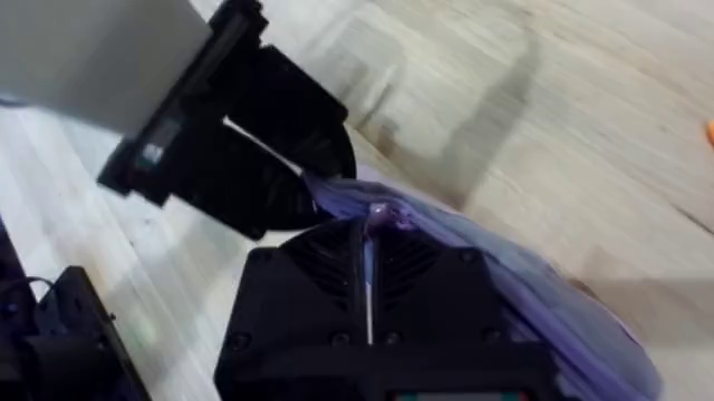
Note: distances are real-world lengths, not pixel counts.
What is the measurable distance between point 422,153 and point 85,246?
36.3cm

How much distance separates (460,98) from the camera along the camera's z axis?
0.992 feet

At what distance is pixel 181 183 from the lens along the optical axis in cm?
18.4

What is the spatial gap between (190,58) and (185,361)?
0.911ft

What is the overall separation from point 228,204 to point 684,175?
10.16 inches

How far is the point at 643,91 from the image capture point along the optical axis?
0.257 metres

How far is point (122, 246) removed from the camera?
0.402m

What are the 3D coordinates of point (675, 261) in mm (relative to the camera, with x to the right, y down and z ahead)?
(178, 38, 232)

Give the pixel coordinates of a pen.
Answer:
(708,131)

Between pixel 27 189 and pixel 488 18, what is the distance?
0.538 metres

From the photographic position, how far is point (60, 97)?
116 millimetres

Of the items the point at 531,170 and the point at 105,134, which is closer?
the point at 531,170

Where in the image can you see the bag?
[536,301]

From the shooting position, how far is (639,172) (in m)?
0.248

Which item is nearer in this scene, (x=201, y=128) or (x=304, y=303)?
(x=304, y=303)

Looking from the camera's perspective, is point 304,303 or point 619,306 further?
point 619,306

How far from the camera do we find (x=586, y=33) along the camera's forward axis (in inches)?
10.93

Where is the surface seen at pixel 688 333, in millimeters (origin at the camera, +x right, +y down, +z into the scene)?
(178, 76, 222)

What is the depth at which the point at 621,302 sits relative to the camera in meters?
0.237
